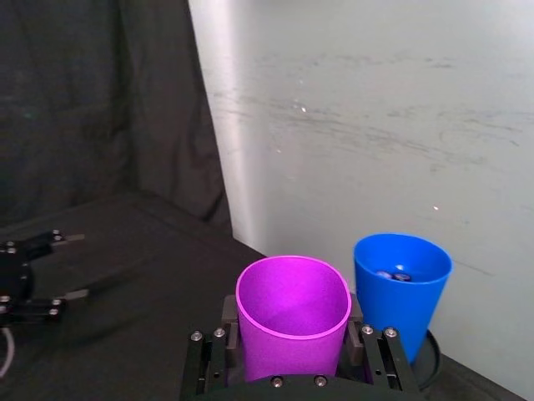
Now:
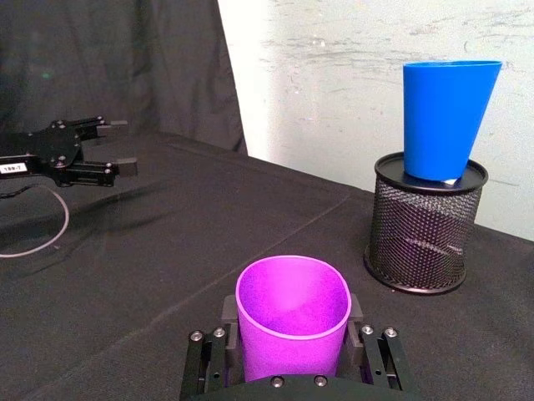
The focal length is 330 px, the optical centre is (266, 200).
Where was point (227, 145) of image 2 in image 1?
[207, 201]
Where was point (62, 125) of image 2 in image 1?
[12, 249]
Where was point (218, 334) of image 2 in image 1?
on the gripper
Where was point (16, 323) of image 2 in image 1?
out of view
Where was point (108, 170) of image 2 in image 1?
[54, 311]
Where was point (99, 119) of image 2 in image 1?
[55, 234]
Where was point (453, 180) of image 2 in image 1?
hidden
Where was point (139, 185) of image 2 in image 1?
[106, 272]
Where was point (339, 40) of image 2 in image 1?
[319, 109]
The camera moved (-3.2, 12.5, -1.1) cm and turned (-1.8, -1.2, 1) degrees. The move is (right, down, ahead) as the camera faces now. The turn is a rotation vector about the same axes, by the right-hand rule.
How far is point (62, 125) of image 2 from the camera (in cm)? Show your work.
In image 1: (12, 249)
Lens distortion: small
With the camera's turn undone = (12, 249) rotated by (1.8, 1.2, -1) degrees = (25, 242)
Parallax in y = 242 - 125 = 117 px
Pixels from centre = 242 - 200 = 42 px
Depth = (focal length * move down - pixels from centre * move ahead) / parallax = (330 * 12.5 - 42 * (-1.1)) / 117 = (4125 - (-46.2)) / 117 = 4171.2 / 117 = 35.7 cm
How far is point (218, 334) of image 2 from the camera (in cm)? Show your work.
In image 1: it moves with the camera, so can't triangulate
Depth by eye: about 14.1 cm
